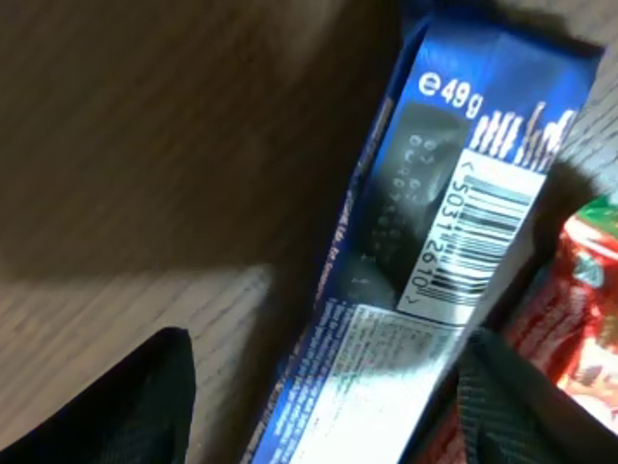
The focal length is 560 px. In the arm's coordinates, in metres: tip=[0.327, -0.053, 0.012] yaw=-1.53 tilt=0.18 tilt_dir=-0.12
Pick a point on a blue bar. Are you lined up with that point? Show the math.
Blue bar: at (447, 222)
Where the gripper would land: (317, 346)
Error right in the picture ≈ 0.022 m
Error up in the picture ≈ 0.023 m
Picture right, in the arm's axes = (cos(yaw), sin(yaw)) = (cos(-1.53), sin(-1.53)) = (0.041, -0.999)
Picture up, in the arm's axes = (-sin(yaw), cos(yaw)) = (0.999, 0.041)
Move = error right × picture right + error up × picture up = 0.022 × (0.041, -0.999) + 0.023 × (0.999, 0.041) = (0.024, -0.021) m
New position = tip + move = (0.327, -0.053) + (0.024, -0.021) = (0.351, -0.074) m
Length of the move = √(0.024² + (-0.021)²) = 0.032 m
Lined up (within 0.02 m)? 0.032 ≥ 0.02, so no
